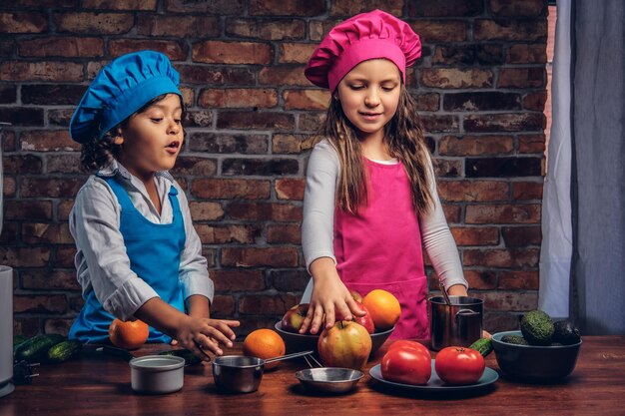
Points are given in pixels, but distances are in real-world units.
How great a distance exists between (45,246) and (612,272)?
1.94 metres

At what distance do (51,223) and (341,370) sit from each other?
1.67m

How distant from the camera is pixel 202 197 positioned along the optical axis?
8.53 ft

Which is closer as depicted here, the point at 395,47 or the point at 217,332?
the point at 217,332

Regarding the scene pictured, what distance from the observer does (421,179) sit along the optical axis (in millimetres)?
2098

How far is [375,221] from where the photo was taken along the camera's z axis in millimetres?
2062

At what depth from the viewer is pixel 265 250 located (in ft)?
8.63

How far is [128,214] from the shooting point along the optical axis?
1.90 meters

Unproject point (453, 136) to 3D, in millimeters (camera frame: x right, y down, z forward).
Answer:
(519, -264, 2629)

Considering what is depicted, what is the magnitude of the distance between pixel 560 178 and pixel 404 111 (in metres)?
0.77

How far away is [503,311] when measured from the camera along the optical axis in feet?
8.80

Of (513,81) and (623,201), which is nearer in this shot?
(623,201)

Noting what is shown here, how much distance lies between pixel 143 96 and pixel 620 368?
130cm

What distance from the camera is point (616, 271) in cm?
224

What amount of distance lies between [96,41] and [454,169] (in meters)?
1.37

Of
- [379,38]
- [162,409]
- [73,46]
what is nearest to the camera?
[162,409]

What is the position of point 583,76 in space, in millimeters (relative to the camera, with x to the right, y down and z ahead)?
(918, -446, 2420)

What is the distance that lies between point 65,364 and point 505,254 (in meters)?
1.75

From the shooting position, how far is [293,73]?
2.58m

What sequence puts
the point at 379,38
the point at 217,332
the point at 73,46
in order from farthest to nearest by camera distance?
1. the point at 73,46
2. the point at 379,38
3. the point at 217,332

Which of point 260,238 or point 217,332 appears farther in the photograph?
point 260,238

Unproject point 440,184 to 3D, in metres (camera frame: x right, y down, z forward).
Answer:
(0.47, -0.09, 2.64)

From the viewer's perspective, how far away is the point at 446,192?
2643mm
